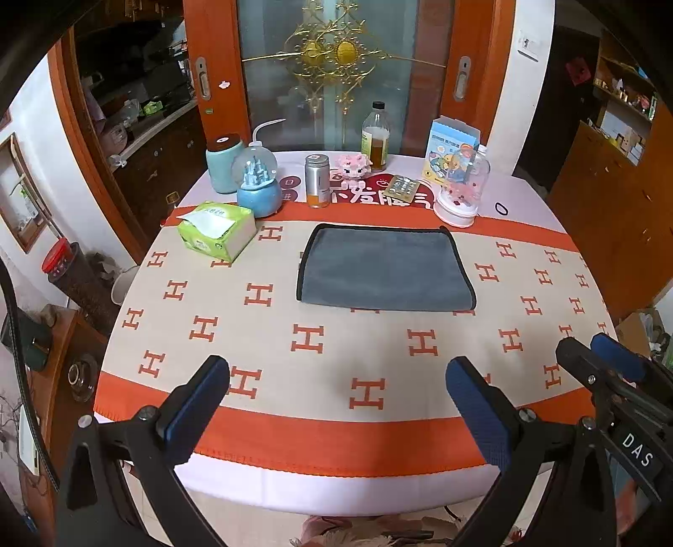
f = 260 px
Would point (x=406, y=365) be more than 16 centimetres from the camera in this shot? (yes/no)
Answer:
Yes
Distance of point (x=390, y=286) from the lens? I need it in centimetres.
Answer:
The estimated depth of point (x=390, y=286) from the camera is 41.7 centimetres.
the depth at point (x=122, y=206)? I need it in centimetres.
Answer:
Point (x=122, y=206) is at a depth of 93.0 centimetres.
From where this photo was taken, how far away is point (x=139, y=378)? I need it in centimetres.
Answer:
Relative to the camera, point (x=139, y=378) sits at a depth of 31.8 centimetres.
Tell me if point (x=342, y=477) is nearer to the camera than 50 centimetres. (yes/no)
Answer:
Yes
